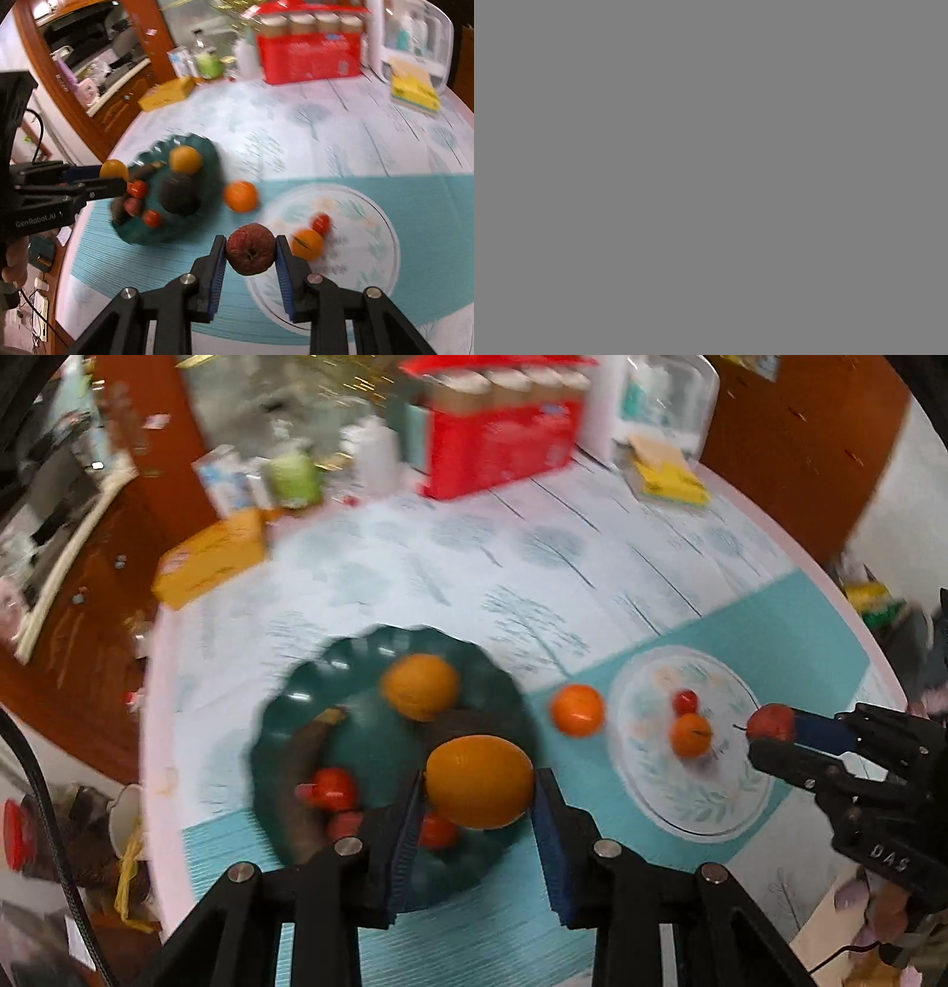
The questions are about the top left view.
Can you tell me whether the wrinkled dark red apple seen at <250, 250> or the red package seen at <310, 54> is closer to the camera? wrinkled dark red apple
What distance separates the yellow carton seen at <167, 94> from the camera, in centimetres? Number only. 54.2
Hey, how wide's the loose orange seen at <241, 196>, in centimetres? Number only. 4.8
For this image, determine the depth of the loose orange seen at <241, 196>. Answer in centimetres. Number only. 25.9
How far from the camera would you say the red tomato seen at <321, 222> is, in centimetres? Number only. 22.4
